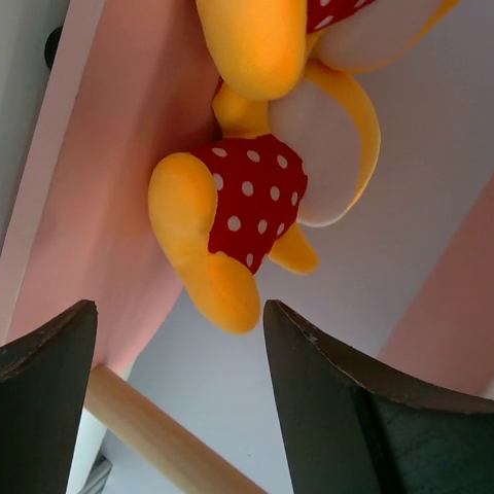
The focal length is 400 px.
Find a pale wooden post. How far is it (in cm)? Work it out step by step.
Pixel: (160, 437)
Edge pixels: (152, 465), (183, 427)
Apparent size = √((183 - 152)² + (465 - 427)²) = 49 px
Physical size ≈ 2.9 cm
Distance = focal length · physical size / apparent size = 400 · 2.9 / 49 = 23.7 cm
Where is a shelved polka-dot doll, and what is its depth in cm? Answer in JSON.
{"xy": [256, 201], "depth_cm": 21.2}
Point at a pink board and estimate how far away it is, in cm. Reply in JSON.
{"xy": [118, 154], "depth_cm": 17.7}
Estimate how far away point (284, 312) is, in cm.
12.4
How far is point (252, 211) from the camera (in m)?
0.211
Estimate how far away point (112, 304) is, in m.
0.247
